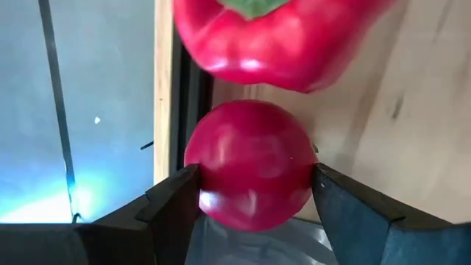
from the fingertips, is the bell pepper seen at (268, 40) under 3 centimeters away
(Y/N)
N.

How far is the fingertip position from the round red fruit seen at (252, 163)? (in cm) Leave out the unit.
1.6

